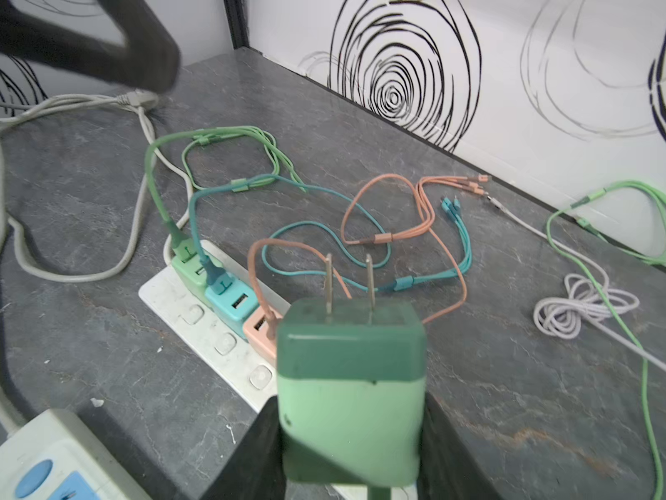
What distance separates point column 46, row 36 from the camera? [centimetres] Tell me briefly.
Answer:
Along the camera's viewing axis, point column 46, row 36 is 8.4 centimetres out.
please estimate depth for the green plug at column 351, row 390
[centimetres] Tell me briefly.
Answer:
From the lens, the green plug at column 351, row 390 is about 7.3 centimetres away.
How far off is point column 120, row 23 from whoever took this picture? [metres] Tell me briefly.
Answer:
Point column 120, row 23 is at a depth of 0.082 metres.
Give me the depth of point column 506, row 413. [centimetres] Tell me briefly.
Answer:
Point column 506, row 413 sits 24.5 centimetres from the camera.
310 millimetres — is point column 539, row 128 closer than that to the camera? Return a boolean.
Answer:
false
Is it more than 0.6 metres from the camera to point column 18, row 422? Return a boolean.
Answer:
false
